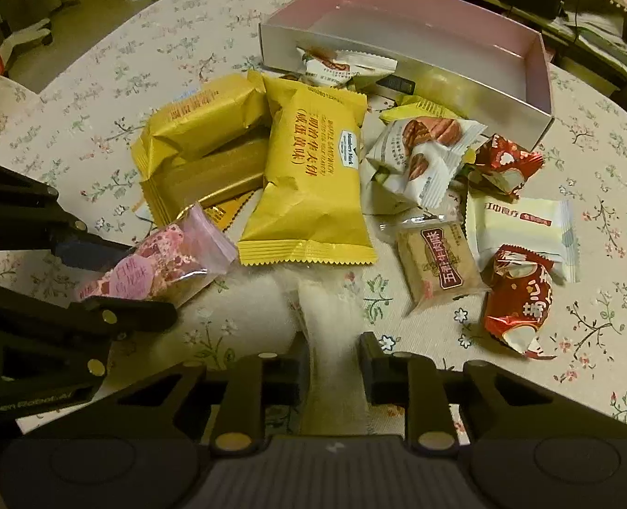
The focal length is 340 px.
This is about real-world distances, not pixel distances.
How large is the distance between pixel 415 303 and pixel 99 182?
0.252 m

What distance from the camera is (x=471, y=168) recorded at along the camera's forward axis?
197mm

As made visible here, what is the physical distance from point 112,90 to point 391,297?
0.351m

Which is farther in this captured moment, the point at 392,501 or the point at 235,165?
the point at 235,165

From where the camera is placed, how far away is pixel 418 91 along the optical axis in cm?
24.1

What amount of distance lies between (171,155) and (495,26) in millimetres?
380

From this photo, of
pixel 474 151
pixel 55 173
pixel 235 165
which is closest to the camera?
pixel 474 151

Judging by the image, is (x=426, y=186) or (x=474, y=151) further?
(x=474, y=151)

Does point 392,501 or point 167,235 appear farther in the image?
point 167,235

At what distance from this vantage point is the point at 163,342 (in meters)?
0.175

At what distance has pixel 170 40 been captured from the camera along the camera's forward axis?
1.109 feet

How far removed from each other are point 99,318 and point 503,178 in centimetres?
21.8

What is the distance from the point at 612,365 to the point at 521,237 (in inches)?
4.68

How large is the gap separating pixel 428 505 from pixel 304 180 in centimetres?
15.3

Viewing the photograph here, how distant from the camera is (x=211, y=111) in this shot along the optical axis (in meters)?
0.205

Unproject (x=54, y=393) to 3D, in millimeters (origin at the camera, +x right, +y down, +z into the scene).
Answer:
(-84, 44, 81)

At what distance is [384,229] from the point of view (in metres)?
0.206

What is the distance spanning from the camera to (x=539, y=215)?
201 millimetres

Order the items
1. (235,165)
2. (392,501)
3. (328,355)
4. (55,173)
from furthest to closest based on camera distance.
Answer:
(55,173) > (235,165) > (328,355) > (392,501)

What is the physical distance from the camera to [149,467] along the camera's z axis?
45 millimetres

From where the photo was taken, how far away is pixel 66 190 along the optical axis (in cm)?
23.5

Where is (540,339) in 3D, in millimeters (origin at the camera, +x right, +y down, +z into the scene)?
(139, 52, 173)

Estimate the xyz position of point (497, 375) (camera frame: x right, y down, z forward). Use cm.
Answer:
(4.7, 3.1, 7.6)
